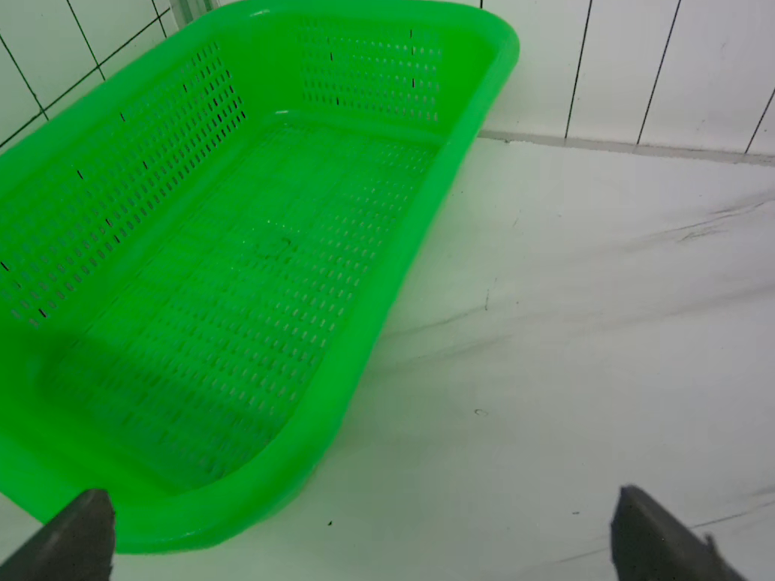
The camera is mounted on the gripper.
tcp to the bright green perforated plastic basket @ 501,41 along the approach axis, how far
Reply in plain English.
Answer: For the fingertips to be even with the bright green perforated plastic basket, the arm must advance 27 cm.
To line the hand up with the bright green perforated plastic basket, how far left or right, and how far up or down? Reply in plain English.
Answer: To center the bright green perforated plastic basket on the tool axis, the gripper moves 10 cm right and 4 cm up.
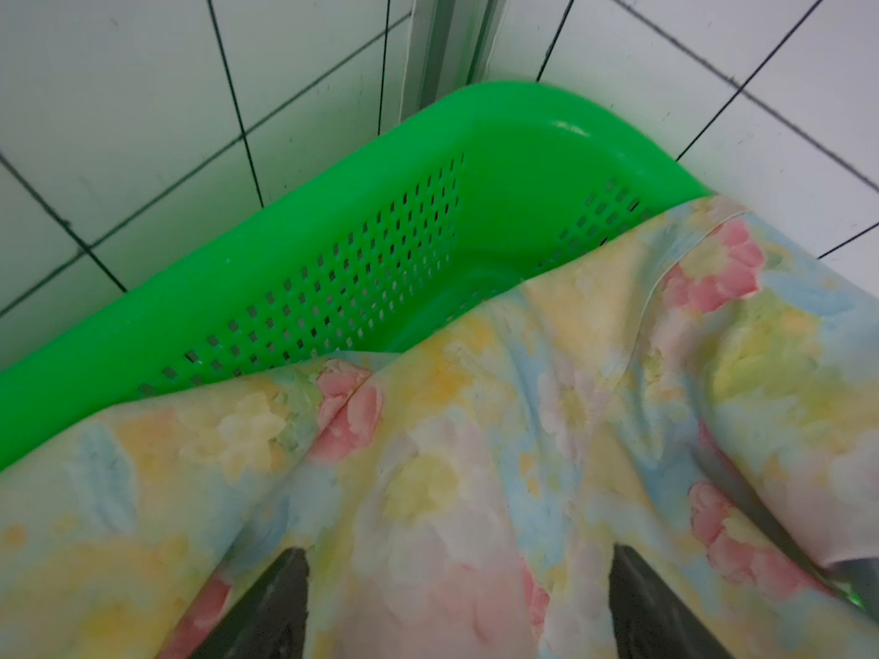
tcp to the green basket @ 283,262 along the approach axis, how far
Reply in plain English.
Answer: For the fingertips to be even with the green basket @ 283,262, the arm must advance 8 cm.
To line the hand up with the floral skirt @ 476,405, how far left or right, and how far up or down? Reply in plain English.
Answer: To center the floral skirt @ 476,405 on the tool axis, the gripper moves 1 cm right and 0 cm up.
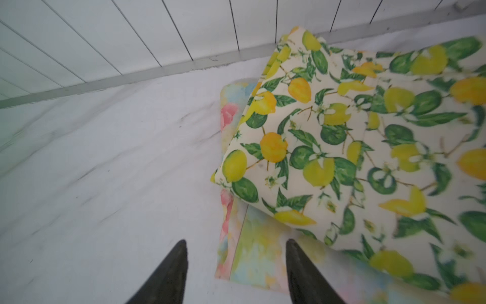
tcp to the lemon skirt @ 368,147 along the approach axis, how far
Reply in plain English.
Answer: For the fingertips to be even with the lemon skirt @ 368,147, the arm must advance 6 cm.
To line the hand up with the lemon skirt @ 368,147, how far left or right, and how far up or down? Reply in plain English.
Answer: To center the lemon skirt @ 368,147 on the tool axis, the gripper moves 11 cm right and 3 cm up.
